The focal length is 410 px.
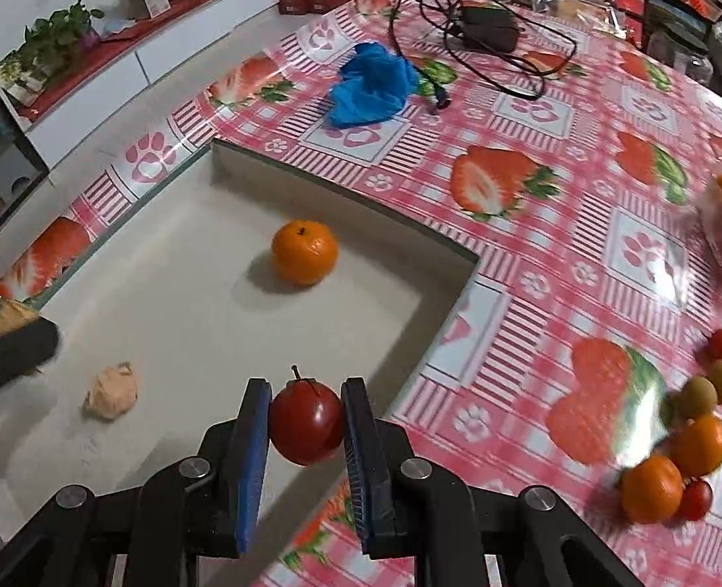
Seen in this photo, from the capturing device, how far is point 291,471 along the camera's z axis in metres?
0.178

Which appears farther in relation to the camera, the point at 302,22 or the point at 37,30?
the point at 302,22

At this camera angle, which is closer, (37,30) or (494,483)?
(494,483)

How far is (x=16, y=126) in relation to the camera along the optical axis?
3.006ft

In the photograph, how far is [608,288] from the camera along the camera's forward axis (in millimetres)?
227

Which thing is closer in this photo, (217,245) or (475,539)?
(475,539)

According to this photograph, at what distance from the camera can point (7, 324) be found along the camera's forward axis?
115 millimetres

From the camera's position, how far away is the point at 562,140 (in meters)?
0.301

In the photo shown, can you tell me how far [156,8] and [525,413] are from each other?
1.891 m

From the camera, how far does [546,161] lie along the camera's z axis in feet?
0.945

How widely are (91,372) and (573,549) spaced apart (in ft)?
0.820

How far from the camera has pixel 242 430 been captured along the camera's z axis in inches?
3.37

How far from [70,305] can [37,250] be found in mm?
55

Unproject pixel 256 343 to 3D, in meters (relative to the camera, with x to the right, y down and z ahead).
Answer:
(-0.056, 0.027, 0.214)

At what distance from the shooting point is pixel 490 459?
180 millimetres

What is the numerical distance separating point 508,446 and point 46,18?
183.6cm

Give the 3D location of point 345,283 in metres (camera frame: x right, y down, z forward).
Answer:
(-0.009, -0.005, 0.233)
